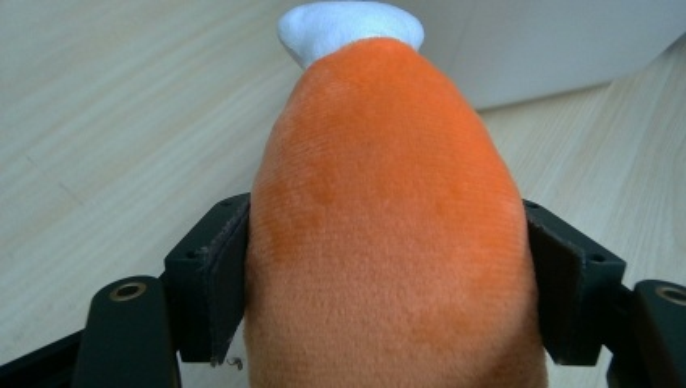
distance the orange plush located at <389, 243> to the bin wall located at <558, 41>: 15.5 cm.
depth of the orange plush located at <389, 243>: 6.8 cm.
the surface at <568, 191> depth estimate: 19.1 cm.
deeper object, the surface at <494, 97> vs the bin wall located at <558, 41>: The surface at <494, 97>.
